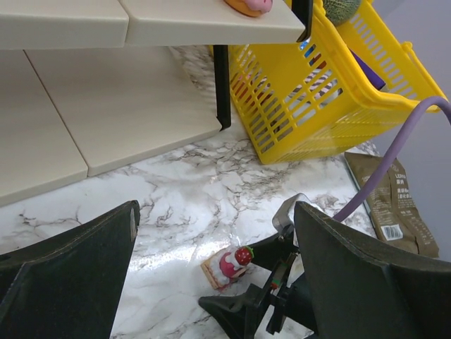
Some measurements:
- Straight-line distance from the fingertips of the gripper to the marble: greater than 0.2 m?
- yes
- Compared with the marble, which side is the yellow basket at <303, 111> on in the image, left or right?
- right
- Quick check: is the small pink cream-topped toy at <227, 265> within 0.17 m of the fingertips on the gripper, as the crow flies?
- no
